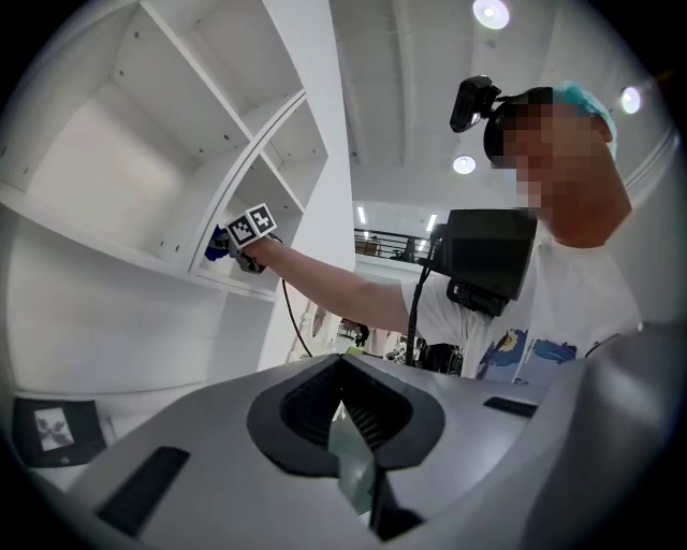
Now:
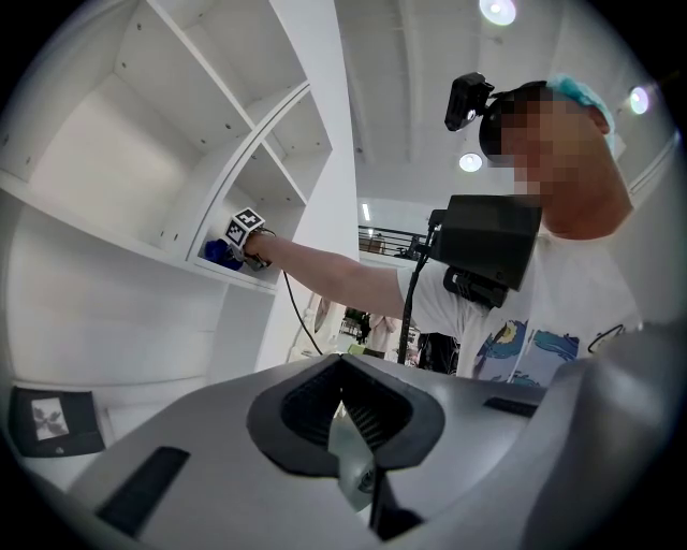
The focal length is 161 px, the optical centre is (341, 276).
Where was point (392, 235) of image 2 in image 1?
[387, 238]
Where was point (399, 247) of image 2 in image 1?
[395, 249]
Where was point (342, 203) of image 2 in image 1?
[338, 208]
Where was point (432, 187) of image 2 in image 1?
[425, 189]
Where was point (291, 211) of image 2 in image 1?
[288, 219]
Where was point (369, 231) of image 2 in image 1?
[365, 234]
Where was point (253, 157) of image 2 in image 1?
[252, 167]
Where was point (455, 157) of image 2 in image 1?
[449, 159]
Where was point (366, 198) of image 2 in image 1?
[361, 201]
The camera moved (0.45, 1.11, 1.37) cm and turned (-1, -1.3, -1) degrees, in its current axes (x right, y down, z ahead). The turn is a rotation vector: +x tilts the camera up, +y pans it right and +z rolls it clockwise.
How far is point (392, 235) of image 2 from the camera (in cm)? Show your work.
Same point in image 1: (387, 238)
Lens distortion: small
With the camera's turn undone = (387, 238) rotated by (1, 1.3, 1) degrees = (392, 236)
Disparity in y = 236 - 235 = 1 px, too small to triangulate
Estimated depth: about 500.6 cm
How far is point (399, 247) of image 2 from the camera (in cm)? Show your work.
Same point in image 1: (395, 249)
Lens distortion: small
With the camera's turn undone = (395, 249) rotated by (1, 1.3, 1) degrees = (400, 247)
Disparity in x = 400 - 399 = 1 px, too small to triangulate
Estimated depth: about 467.8 cm
